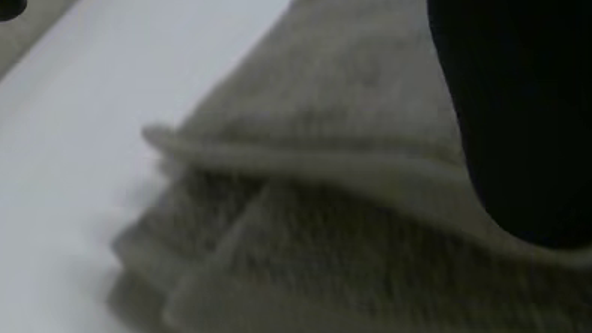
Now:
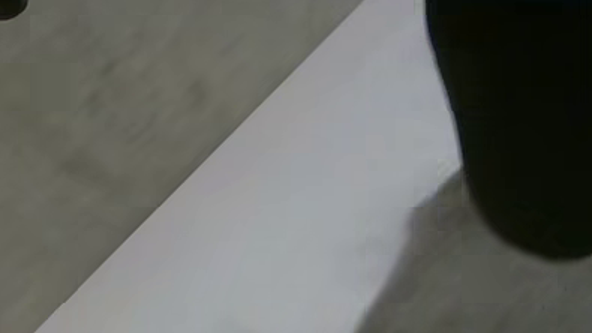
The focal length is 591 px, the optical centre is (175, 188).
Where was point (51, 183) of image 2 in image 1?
out of view
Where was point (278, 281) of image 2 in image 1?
[101, 122]
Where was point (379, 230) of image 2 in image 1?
[207, 51]
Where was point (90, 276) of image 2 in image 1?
out of view
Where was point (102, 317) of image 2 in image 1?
out of view
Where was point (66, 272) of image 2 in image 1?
out of view
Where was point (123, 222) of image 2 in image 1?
out of view
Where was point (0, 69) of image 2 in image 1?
out of view
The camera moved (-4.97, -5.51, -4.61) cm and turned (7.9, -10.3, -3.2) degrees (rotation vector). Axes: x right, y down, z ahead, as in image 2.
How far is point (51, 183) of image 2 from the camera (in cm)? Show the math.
In image 1: out of view, so can't triangulate
Depth by eye ≈ 67.9 cm
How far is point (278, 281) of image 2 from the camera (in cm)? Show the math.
In image 1: (101, 122)
Lens distortion: small
With the camera's turn undone = (101, 122) rotated by (-7.9, 10.3, 3.2) degrees = (209, 203)
Shift in y = 203 - 281 = -78 px
Pixels from centre = 203 - 188 = 15 px
Depth = (focal length * move down - pixels from centre * move ahead) / shift = (591 * (-5.51) - 15 * (-4.61)) / (-78) = (-3256.41 - (-69.15)) / (-78) = -3187.26 / (-78) = 40.9 cm
